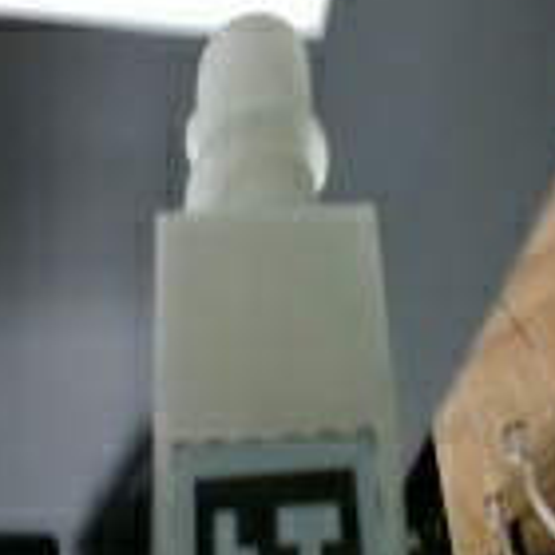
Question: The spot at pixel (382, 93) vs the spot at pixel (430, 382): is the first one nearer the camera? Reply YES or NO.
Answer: YES

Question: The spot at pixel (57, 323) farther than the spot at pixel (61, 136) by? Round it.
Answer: Approx. 2 inches

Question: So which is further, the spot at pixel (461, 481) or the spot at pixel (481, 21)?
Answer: The spot at pixel (461, 481)

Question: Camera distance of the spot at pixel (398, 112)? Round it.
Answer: Approx. 10 inches

